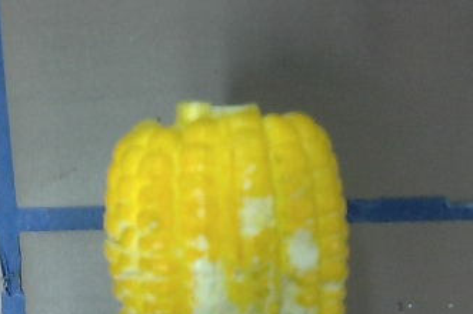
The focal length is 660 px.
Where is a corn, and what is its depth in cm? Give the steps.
Position in the image: (227, 224)
Opposite edges: (122, 308), (343, 308)
Size in the image = 343 - 122 = 221 px
Physical size: about 4.3 cm
Distance = focal length * physical size / size in the image = 660 * 4.3 / 221 = 12.8 cm
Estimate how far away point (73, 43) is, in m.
0.261
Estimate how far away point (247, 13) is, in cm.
25.4
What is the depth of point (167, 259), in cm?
12.3
